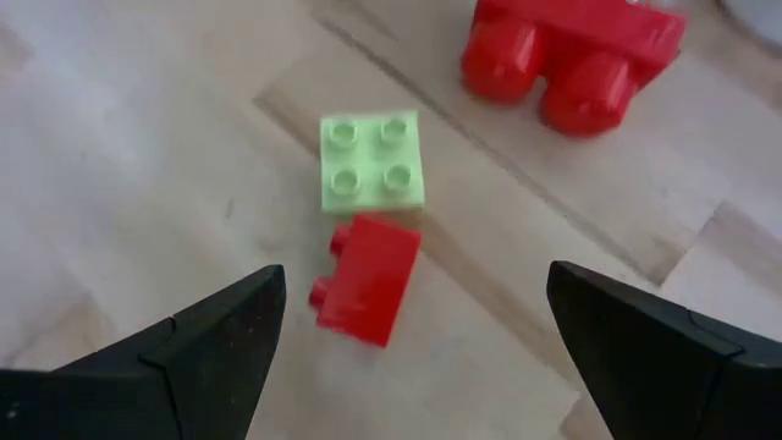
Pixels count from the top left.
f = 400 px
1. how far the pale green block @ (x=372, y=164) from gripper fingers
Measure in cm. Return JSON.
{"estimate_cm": 4.1}
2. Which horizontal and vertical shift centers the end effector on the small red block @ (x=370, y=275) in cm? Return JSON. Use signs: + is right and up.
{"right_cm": -1.6, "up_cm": 0.5}
